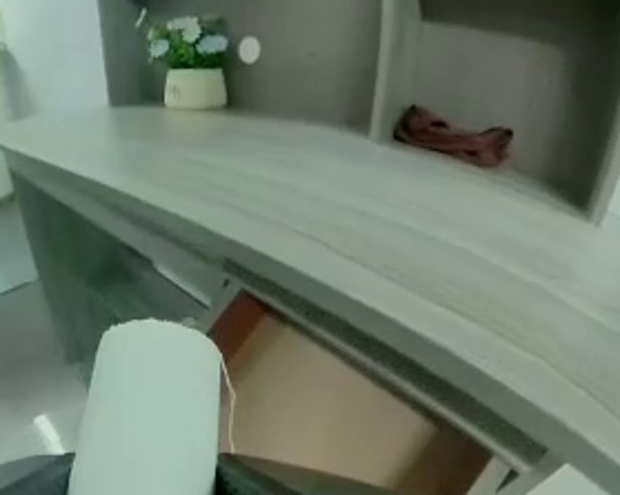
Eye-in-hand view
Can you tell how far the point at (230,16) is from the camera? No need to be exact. Roughly 73 centimeters
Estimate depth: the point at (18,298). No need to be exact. Roughly 81 centimeters
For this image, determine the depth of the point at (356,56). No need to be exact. Roughly 65 centimeters
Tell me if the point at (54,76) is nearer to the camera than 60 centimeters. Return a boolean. False
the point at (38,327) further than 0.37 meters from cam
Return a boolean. True
